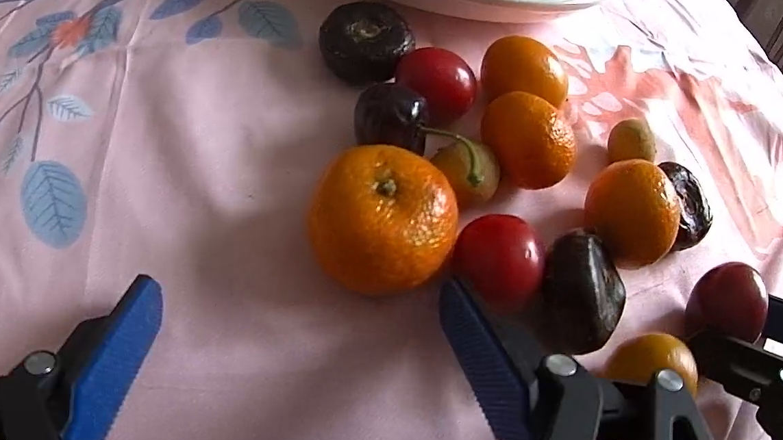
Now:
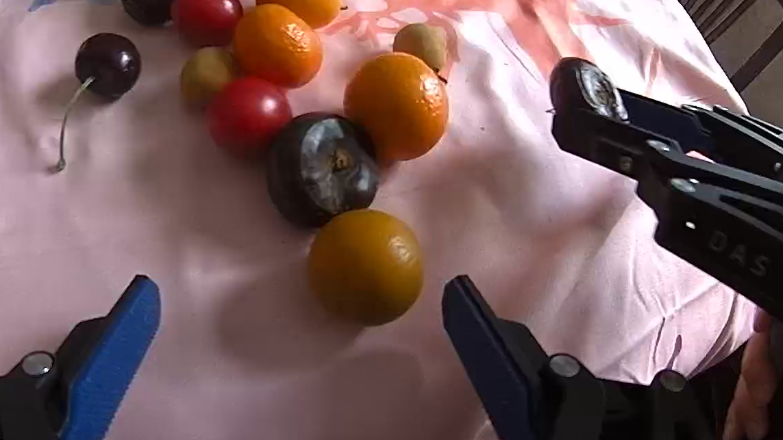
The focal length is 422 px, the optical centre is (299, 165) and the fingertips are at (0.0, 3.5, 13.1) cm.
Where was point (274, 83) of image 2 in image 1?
[532, 185]
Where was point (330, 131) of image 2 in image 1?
[593, 249]
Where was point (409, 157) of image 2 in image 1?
[641, 265]
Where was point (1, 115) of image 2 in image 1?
[165, 177]
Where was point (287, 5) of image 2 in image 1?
[543, 96]
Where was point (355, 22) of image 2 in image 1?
[567, 107]
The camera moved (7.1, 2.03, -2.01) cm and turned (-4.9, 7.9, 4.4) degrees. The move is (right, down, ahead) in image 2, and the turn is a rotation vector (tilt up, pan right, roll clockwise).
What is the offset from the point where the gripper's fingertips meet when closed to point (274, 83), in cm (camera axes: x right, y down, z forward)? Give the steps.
Match in image 1: (532, 185)
Lens distortion: too large to triangulate
Estimated depth ≈ 16.1 cm
Right of the camera = (x − centre x) × depth / focal length = (274 − 299) × 16.1 / 422 = -1.0 cm
Down from the camera = (y − centre y) × depth / focal length = (83 − 165) × 16.1 / 422 = -3.1 cm
From the fingertips = (right, down, depth) − fingertips = (-1.0, -3.1, 16.1) − (0.0, 3.5, 13.1) = (-1.0, -6.6, 3.0) cm
Between the fingers? no
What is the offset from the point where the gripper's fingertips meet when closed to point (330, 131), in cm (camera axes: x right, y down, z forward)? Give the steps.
Match in image 1: (593, 249)
Lens distortion: too large to triangulate
Estimated depth ≈ 14.1 cm
Right of the camera = (x − centre x) × depth / focal length = (330 − 299) × 14.1 / 422 = 1.0 cm
Down from the camera = (y − centre y) × depth / focal length = (131 − 165) × 14.1 / 422 = -1.1 cm
From the fingertips = (right, down, depth) − fingertips = (1.0, -1.1, 14.1) − (0.0, 3.5, 13.1) = (1.0, -4.6, 1.0) cm
Between the fingers? no
